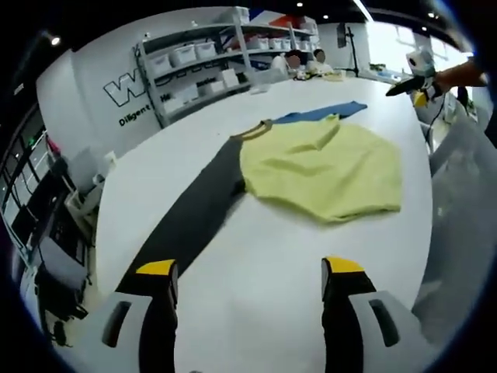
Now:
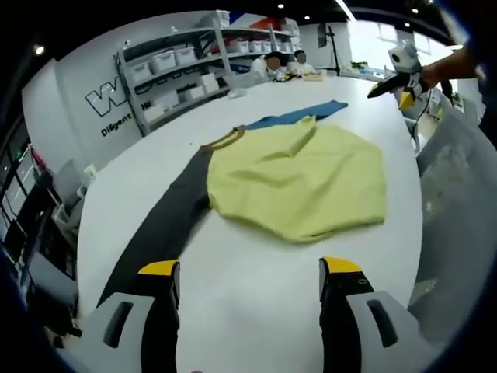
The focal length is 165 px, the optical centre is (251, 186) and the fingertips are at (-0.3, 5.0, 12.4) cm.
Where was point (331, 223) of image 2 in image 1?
[356, 208]
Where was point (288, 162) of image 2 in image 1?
[315, 154]
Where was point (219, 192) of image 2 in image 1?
[254, 177]
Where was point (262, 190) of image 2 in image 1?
[293, 177]
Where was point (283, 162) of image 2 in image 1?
[311, 154]
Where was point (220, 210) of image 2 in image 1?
[255, 193]
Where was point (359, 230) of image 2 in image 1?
[379, 215]
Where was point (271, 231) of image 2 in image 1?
[304, 212]
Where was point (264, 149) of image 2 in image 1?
[292, 142]
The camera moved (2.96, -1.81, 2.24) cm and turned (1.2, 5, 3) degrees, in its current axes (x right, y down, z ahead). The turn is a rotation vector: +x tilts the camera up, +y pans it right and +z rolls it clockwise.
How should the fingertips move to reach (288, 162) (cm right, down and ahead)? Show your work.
In image 1: (315, 154)
Lens distortion: too large to triangulate
Depth by eye ≈ 27.8 cm
Right of the camera = (x − centre x) × depth / focal length = (288 − 251) × 27.8 / 165 = 6.2 cm
Down from the camera = (y − centre y) × depth / focal length = (162 − 186) × 27.8 / 165 = -4.0 cm
From the fingertips = (right, down, depth) − fingertips = (6.2, -4.0, 27.8) − (-0.3, 5.0, 12.4) = (6.5, -9.0, 15.4) cm
Would the fingertips close on that exact spot? no
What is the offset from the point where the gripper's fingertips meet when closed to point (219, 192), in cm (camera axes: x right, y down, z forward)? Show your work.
In image 1: (254, 177)
Lens distortion: small
Without the rotation = (254, 177) rotated by (-1.2, -5, -3) degrees = (239, 181)
Disparity in x = 239 − 219 = 20 px
Pixels from centre = 239 − 251 = -12 px
Depth = (focal length × move right − pixels from centre × move ahead) / disparity = (165 × 2.96 − (-12) × 2.24) / 20 = (488.4 − (-26.88)) / 20 = 515.28 / 20 = 25.8 cm
Right of the camera = (x − centre x) × depth / focal length = (219 − 251) × 25.8 / 165 = -5.0 cm
Down from the camera = (y − centre y) × depth / focal length = (192 − 186) × 25.8 / 165 = 0.9 cm
From the fingertips = (right, down, depth) − fingertips = (-5.0, 0.9, 25.8) − (-0.3, 5.0, 12.4) = (-4.7, -4.1, 13.4) cm
Would the fingertips close on that exact spot? no
